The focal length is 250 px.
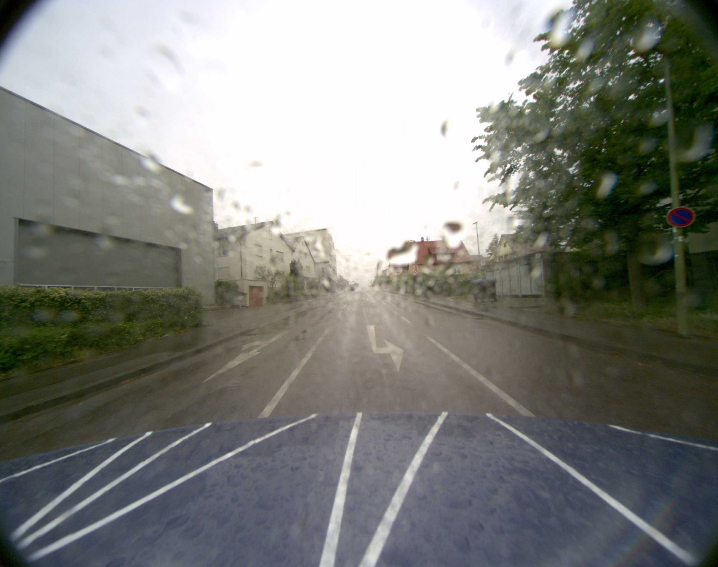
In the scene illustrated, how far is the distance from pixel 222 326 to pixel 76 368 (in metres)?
5.30

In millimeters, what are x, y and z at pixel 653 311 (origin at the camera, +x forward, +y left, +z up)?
(7127, -8295, -720)

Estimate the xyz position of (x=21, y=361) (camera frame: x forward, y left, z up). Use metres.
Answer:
(4.85, 6.51, -1.46)

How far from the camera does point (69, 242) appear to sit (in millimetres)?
13845

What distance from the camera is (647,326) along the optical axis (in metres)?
6.26

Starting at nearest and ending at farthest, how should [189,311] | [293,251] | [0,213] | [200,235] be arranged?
[189,311]
[0,213]
[200,235]
[293,251]

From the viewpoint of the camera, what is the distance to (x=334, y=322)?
37.7 ft

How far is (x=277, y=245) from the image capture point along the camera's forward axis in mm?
35438

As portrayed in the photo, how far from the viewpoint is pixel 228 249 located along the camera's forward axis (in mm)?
30273

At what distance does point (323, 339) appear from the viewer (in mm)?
7843

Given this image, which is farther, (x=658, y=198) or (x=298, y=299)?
(x=298, y=299)

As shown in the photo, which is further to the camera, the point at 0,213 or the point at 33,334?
the point at 0,213

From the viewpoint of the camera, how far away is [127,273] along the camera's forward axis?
16.4 metres

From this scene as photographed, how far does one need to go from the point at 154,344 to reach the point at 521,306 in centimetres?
1448

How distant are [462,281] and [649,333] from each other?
20.1 meters

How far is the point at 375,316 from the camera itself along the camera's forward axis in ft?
40.8

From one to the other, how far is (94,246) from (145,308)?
11.5m

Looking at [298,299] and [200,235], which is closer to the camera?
[200,235]

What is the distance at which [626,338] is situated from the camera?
6024 millimetres

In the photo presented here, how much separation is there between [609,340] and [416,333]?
4601 millimetres

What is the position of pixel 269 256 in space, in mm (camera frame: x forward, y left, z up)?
(32894, 11919, 3932)

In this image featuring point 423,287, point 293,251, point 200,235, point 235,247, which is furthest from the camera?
point 293,251

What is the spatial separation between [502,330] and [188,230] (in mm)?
22861
